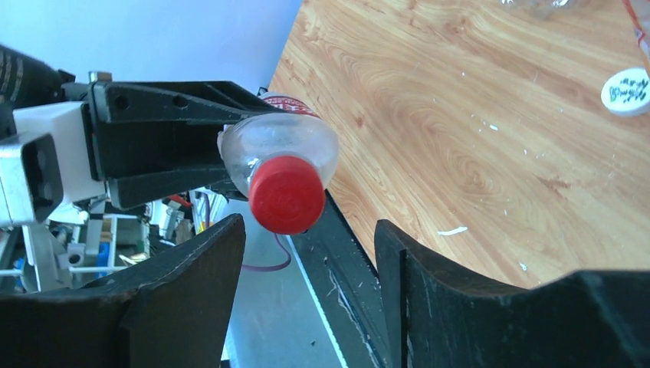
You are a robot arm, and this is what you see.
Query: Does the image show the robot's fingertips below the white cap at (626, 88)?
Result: yes
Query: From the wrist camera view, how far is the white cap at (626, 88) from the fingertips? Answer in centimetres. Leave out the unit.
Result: 23.5
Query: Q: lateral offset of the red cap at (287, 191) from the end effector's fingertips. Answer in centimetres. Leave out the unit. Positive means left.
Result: 0.7
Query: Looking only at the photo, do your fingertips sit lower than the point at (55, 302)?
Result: no
